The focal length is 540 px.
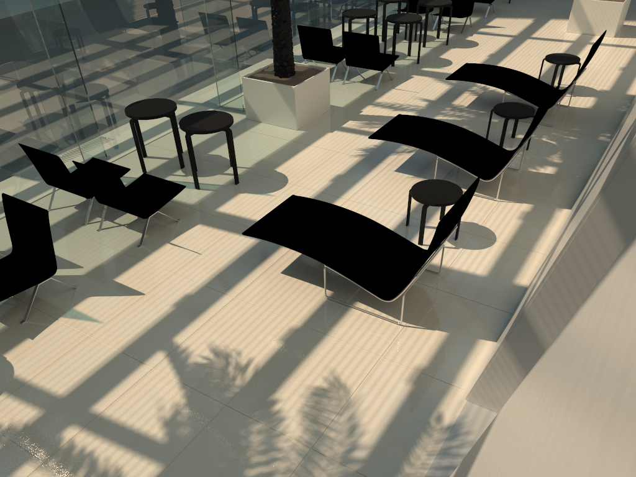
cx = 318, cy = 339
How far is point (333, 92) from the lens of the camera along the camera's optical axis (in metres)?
9.62

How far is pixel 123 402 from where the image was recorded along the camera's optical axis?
4.44 metres

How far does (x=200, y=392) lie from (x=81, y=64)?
16.5 feet

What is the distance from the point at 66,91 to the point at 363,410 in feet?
18.3

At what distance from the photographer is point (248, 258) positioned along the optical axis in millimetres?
5912

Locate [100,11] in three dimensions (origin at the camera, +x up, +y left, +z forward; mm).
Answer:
(4143, 2752, 6845)

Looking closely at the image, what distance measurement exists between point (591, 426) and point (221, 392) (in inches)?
161

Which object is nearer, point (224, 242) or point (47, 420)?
point (47, 420)

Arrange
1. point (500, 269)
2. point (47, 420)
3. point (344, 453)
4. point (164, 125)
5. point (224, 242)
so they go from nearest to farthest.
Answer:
point (344, 453), point (47, 420), point (500, 269), point (224, 242), point (164, 125)

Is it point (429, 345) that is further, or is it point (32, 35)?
point (32, 35)

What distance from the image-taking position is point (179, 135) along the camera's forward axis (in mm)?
8426

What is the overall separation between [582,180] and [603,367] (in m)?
7.33

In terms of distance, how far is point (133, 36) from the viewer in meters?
7.37

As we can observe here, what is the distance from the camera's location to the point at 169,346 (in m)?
4.91

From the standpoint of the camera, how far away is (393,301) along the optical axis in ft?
17.4

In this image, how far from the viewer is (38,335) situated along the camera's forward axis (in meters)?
5.08

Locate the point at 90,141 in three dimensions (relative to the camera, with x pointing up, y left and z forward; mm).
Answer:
(2569, 2955, 7048)

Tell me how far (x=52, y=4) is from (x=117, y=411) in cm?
472

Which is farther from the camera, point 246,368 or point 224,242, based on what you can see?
point 224,242

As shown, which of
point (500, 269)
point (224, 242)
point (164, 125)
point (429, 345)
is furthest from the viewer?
point (164, 125)

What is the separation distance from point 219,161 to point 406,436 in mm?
5262

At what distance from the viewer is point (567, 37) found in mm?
11671

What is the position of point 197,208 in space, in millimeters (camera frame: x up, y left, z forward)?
(1618, 1493, 6727)
